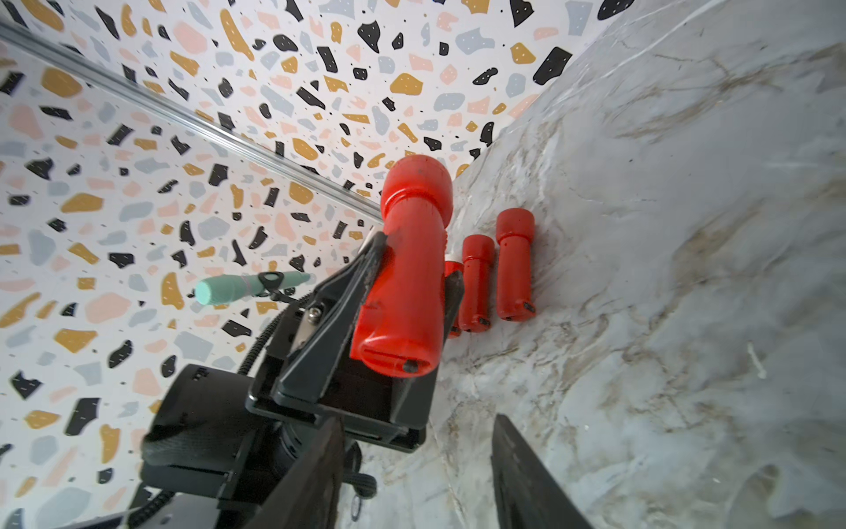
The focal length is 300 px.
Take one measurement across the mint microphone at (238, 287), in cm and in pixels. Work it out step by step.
Real size ~ 23.0 cm
Edges: (194, 293), (310, 278)
Size in the image = sqrt((310 - 194)**2 + (293 - 278)**2) = 117 px
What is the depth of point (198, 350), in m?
0.617
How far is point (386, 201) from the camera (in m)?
0.175
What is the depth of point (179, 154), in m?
0.692
